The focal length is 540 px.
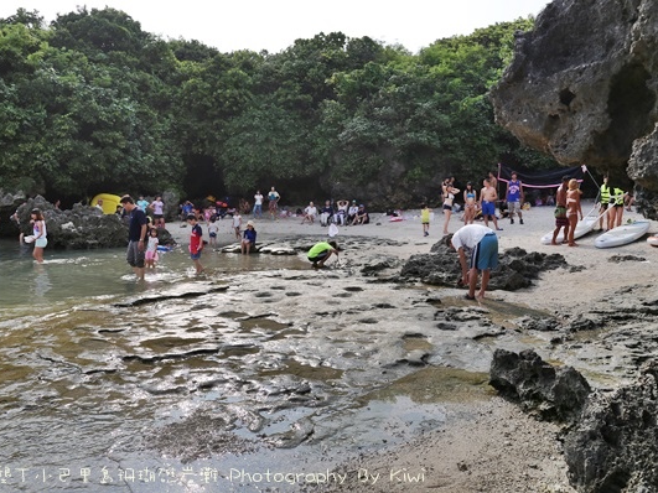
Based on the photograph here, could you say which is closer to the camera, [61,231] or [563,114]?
[563,114]

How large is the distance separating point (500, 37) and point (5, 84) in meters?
28.3

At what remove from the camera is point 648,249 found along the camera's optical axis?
11.1 m

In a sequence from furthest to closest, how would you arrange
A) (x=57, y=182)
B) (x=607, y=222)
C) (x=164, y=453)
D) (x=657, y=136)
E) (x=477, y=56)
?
(x=477, y=56)
(x=57, y=182)
(x=607, y=222)
(x=657, y=136)
(x=164, y=453)

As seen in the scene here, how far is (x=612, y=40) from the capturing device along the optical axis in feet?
21.8

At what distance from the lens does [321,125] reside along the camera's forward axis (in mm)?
28342

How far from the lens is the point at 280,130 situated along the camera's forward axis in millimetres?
29157

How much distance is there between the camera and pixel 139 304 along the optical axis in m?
8.95

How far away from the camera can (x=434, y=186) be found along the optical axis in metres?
26.7

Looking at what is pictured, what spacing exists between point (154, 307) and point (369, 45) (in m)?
27.0

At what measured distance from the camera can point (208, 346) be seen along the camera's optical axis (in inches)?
253

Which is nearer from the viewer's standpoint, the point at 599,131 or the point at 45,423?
the point at 45,423

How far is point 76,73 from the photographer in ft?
84.8

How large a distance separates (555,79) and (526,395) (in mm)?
4751

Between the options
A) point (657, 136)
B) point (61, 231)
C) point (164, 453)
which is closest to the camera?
point (164, 453)

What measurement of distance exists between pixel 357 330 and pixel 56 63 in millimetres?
25037

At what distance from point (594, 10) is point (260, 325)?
599 cm

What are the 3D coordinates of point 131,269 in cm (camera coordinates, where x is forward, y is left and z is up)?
(1368, 504, -59)

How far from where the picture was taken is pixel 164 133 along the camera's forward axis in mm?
28745

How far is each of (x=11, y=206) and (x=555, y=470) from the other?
23320mm

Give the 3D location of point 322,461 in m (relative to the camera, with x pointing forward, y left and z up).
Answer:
(3.67, 0.04, -1.47)

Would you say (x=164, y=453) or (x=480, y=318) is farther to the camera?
(x=480, y=318)

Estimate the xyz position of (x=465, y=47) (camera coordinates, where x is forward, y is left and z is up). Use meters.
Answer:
(31.77, -8.06, 11.77)
